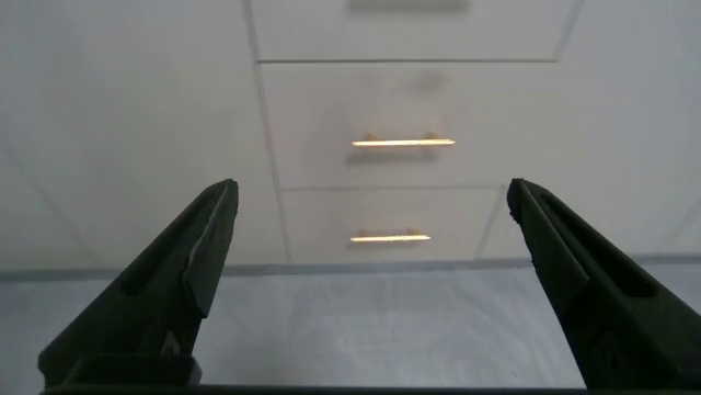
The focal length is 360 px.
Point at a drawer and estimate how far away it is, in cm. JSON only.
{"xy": [308, 29], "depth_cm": 43.6}
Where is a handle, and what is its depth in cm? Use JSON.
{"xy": [370, 143], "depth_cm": 55.1}
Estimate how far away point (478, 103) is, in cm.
52.1
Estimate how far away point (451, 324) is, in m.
0.75
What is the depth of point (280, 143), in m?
0.55
